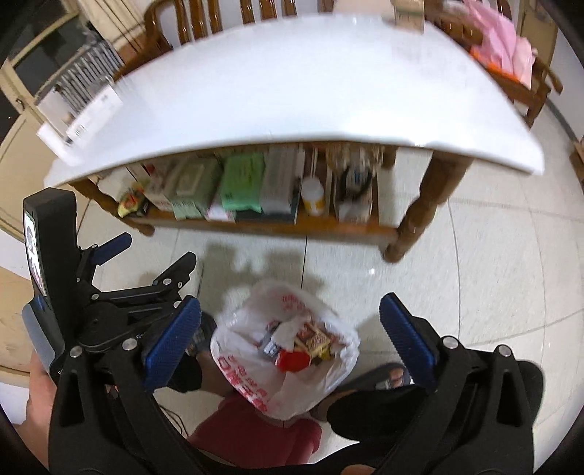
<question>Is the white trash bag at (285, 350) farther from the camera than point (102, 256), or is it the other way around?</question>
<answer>The more distant is the white trash bag at (285, 350).</answer>
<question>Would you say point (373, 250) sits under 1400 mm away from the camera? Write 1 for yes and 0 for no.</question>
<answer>1</answer>
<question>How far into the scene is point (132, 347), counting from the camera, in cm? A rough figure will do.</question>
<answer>It's about 6 cm away.</answer>
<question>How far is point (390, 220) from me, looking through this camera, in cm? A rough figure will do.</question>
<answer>Around 66 cm.</answer>
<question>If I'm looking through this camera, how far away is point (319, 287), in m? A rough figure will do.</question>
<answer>That's 0.62 m.</answer>
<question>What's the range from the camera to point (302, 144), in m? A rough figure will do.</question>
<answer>Roughly 0.18 m from the viewpoint.</answer>
